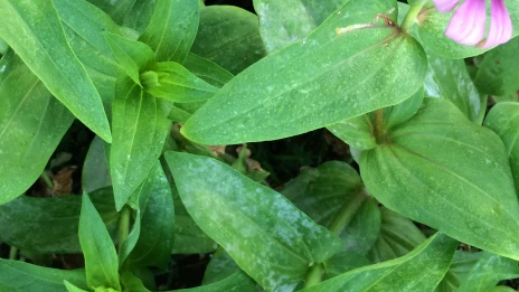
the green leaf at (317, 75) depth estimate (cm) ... 27
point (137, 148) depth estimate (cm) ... 29
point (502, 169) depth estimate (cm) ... 31
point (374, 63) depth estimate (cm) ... 28
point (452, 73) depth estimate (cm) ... 35
